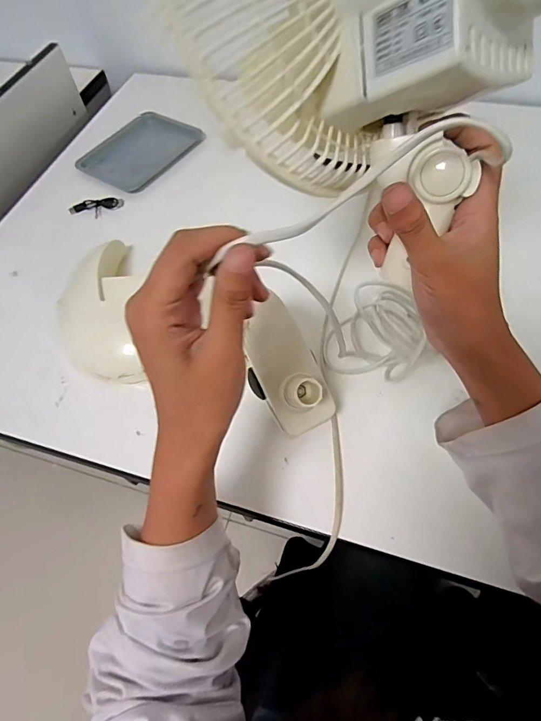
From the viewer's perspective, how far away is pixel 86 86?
79.3 cm

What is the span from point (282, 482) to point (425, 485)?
12.5cm

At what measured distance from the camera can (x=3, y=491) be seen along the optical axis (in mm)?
1214

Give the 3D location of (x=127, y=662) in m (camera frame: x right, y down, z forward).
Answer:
(-0.083, 0.176, 0.249)

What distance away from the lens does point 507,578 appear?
31.8 cm

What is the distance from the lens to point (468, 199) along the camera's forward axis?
9.25 inches

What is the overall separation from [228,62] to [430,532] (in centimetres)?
35.3

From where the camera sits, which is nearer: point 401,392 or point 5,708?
point 401,392

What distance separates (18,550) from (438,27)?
59.13 inches

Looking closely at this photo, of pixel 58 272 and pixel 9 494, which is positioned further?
pixel 9 494

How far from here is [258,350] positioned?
37.7cm

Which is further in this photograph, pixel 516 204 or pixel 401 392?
pixel 516 204

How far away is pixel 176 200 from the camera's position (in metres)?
0.614

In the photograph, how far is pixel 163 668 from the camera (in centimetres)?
24.8

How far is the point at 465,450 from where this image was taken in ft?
0.960

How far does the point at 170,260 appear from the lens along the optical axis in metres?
0.188

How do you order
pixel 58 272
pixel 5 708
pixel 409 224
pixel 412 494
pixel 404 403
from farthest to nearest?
pixel 5 708
pixel 58 272
pixel 404 403
pixel 412 494
pixel 409 224

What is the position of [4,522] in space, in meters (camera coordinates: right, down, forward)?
(-0.752, 0.457, 1.209)

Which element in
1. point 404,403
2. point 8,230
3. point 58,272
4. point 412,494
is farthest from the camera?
point 8,230

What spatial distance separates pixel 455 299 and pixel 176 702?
0.930 ft

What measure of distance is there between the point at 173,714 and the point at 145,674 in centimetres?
2.6

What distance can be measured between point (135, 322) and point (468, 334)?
180mm

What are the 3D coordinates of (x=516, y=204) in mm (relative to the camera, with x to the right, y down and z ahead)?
(330, -209, 573)
